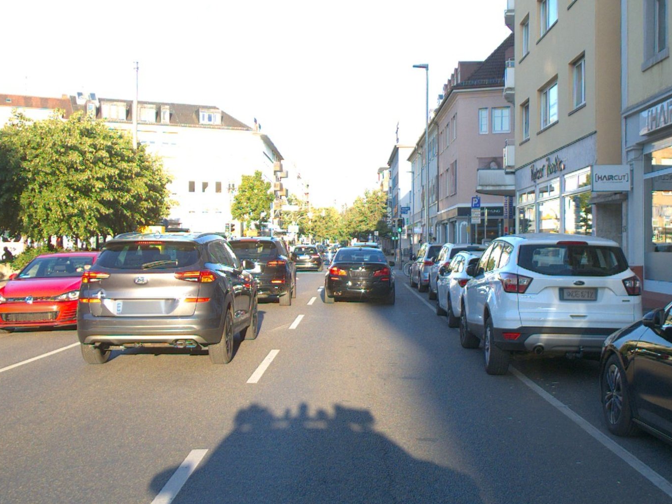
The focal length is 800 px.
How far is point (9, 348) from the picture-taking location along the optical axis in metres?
12.7

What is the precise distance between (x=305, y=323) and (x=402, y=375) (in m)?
6.51

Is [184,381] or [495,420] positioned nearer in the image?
[495,420]

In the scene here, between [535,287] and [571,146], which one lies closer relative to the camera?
[535,287]

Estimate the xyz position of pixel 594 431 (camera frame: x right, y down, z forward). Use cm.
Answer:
(219, 145, 673)

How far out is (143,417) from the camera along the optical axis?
23.7ft

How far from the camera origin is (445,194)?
2351 inches

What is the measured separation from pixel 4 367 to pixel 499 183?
1006 inches

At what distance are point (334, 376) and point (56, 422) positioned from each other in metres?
3.39

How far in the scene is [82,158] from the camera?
34.6 m

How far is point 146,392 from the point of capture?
8.47 metres

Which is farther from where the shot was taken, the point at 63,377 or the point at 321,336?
the point at 321,336

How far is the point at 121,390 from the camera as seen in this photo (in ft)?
28.1

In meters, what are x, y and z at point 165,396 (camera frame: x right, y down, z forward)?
(-1.73, 1.40, 8.25)

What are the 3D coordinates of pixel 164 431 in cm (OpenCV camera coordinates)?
(-146, 145, 689)

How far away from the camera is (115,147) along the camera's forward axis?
1568 inches

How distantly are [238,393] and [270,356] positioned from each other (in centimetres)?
282

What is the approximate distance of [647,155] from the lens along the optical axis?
1880 cm

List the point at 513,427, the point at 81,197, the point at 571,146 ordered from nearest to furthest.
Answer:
the point at 513,427
the point at 571,146
the point at 81,197

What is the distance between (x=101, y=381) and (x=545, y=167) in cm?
2153

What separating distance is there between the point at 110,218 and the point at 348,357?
30.6 metres

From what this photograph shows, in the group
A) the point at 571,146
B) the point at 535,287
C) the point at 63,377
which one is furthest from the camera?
the point at 571,146

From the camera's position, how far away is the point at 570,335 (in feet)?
29.3
